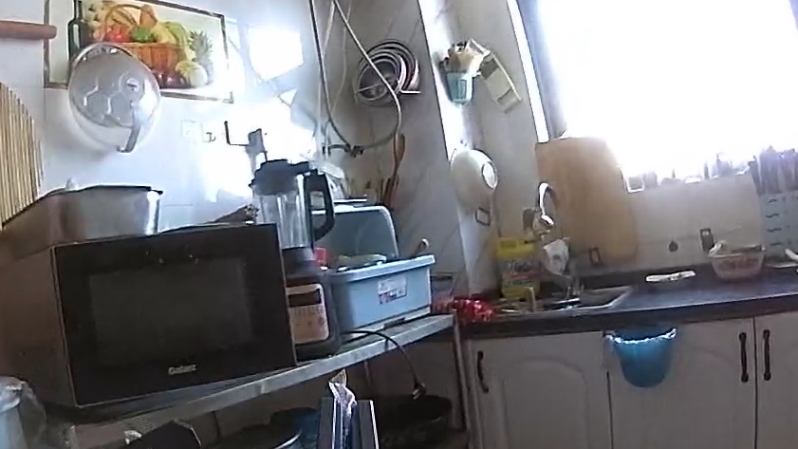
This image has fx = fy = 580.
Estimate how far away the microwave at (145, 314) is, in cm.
92.3
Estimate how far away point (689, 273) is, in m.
1.644
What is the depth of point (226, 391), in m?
1.001
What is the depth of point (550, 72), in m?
2.064
